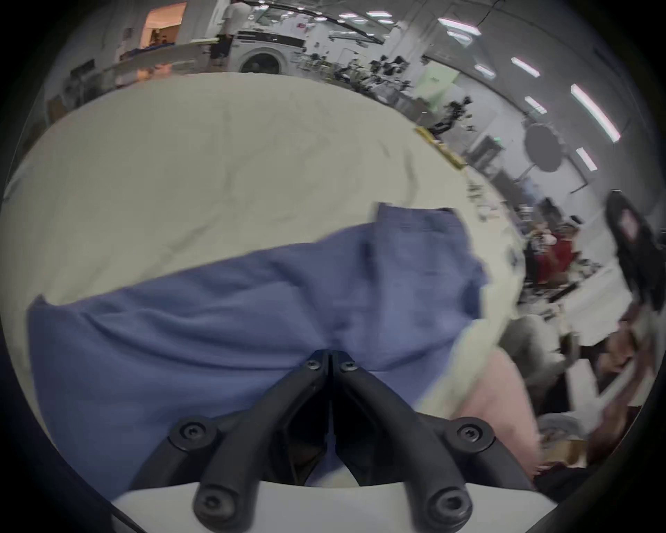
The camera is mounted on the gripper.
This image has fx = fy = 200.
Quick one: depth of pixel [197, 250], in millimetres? 123 mm.
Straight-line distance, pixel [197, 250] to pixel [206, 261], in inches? 0.5 in.
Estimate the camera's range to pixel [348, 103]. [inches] 20.0 in.
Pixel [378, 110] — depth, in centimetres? 64.1 cm.
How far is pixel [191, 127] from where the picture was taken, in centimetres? 18.2 cm.
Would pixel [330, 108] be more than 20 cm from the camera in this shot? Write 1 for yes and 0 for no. 1
